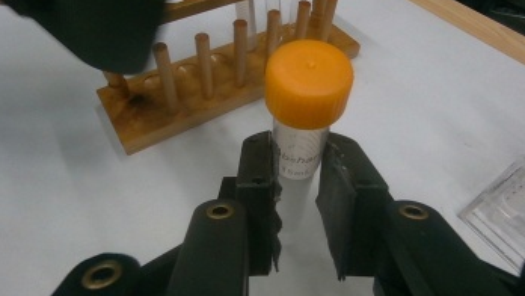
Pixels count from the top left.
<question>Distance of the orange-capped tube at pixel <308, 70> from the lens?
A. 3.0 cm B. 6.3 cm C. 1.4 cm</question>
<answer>B</answer>
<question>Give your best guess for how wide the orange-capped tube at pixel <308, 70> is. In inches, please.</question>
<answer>0.6 in</answer>
